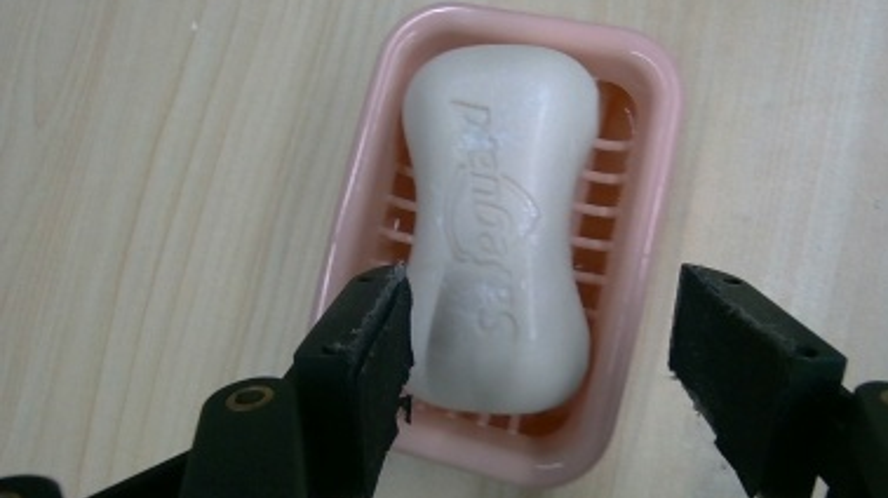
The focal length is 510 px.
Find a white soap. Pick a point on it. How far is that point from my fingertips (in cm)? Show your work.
Where the fingertips would meet: at (541, 304), depth ≈ 11.4 cm
White soap: at (499, 99), depth ≈ 12.2 cm
Ahead = object depth - fingertip depth = 12.2 - 11.4 = 0.8 cm
Right of the fingertips ≈ -0.9 cm
Down from the fingertips ≈ -4.8 cm
Straight-line distance = sqrt(ahead^2 + right^2 + down^2) = sqrt(0.8^2 + (-0.9)^2 + (-4.8)^2) = 4.9 cm
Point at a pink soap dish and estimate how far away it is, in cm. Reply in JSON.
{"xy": [541, 449], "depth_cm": 13.0}
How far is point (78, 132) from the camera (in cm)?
19.2
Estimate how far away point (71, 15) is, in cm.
19.7
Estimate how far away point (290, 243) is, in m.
0.177
